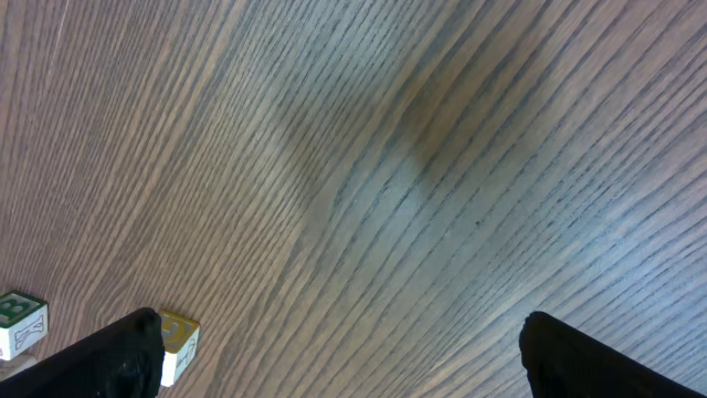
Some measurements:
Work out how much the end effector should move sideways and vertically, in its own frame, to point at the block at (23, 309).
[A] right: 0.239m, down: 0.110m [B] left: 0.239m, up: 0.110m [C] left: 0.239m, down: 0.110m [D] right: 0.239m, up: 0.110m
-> [C]
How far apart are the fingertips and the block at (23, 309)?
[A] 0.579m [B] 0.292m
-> [B]
